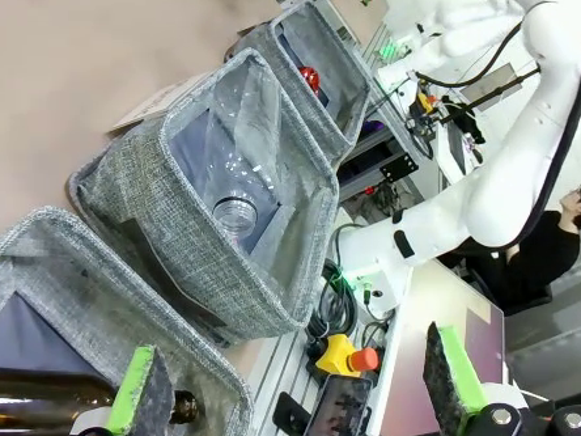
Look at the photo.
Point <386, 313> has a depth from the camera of 101.1 cm.
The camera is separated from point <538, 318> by 297.5 cm.
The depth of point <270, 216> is 59.5 cm.
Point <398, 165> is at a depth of 202.4 cm.
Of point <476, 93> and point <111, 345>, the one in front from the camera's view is point <111, 345>.
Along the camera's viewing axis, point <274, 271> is 52.6 cm out.
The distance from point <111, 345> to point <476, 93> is 247.8 cm.
